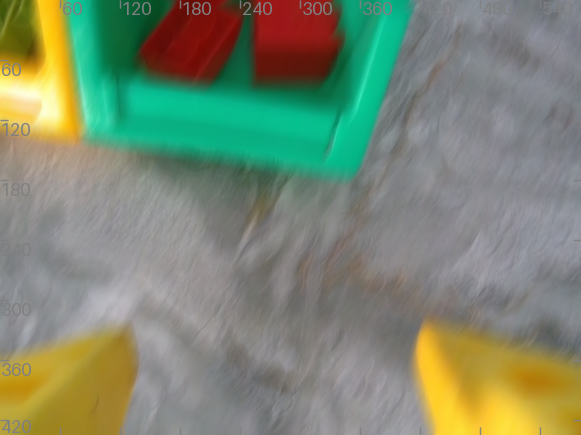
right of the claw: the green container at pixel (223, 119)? no
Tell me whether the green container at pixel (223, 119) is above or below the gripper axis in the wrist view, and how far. up: 0.036 m
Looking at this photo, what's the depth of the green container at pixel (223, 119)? 0.158 m
